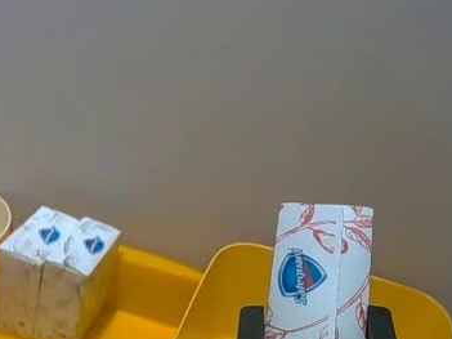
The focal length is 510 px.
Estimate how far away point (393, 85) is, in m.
0.341
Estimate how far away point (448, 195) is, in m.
0.380
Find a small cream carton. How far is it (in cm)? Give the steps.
Position in the image: (317, 300)
Edges: (267, 309), (366, 314)
Apparent size = √((366 − 267)² + (314 − 309)²) = 99 px
True size ≈ 3.1 cm
Distance = focal length × true size ÷ apparent size = 510 × 3.1 ÷ 99 = 16.0 cm
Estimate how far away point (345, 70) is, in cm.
34.1
